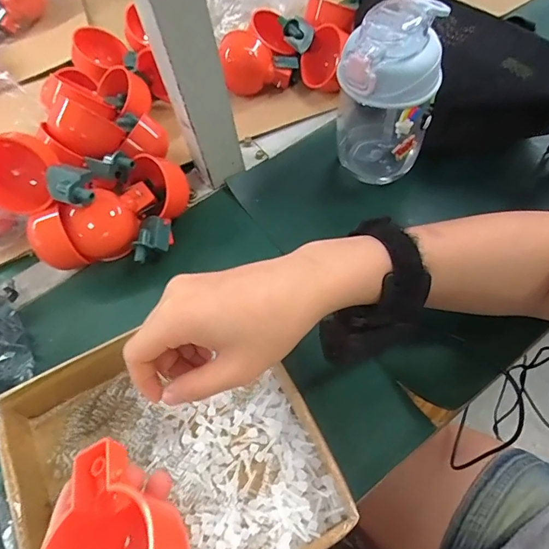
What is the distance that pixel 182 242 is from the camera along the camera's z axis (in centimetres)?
43.0

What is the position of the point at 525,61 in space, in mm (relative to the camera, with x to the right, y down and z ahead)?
(228, -193, 388)

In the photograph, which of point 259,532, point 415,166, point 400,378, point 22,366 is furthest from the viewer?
point 415,166

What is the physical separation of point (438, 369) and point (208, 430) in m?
0.18

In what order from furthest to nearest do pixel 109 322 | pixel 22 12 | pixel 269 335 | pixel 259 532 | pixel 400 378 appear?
pixel 22 12 > pixel 109 322 > pixel 400 378 > pixel 259 532 > pixel 269 335

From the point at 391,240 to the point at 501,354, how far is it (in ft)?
0.46

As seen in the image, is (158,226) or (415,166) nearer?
(158,226)

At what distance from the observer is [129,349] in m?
0.24

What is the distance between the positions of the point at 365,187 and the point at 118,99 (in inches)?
11.24

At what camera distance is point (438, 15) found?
0.34m

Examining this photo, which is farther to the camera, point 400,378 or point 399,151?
point 399,151

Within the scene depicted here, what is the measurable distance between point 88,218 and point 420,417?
1.062 feet

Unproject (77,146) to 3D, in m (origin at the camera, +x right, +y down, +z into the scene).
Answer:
(-0.177, -0.115, 0.400)

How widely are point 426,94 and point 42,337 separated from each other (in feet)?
1.26

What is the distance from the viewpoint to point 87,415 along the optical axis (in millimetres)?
322

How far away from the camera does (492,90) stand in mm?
387

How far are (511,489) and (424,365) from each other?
0.694 ft

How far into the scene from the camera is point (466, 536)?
0.40 meters

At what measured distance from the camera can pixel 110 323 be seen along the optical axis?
1.310 feet

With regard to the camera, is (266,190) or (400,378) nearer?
(400,378)

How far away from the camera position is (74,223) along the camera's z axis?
0.38 m

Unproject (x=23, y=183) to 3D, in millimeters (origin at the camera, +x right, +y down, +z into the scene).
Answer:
(-215, -78, 382)

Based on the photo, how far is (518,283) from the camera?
0.29 meters
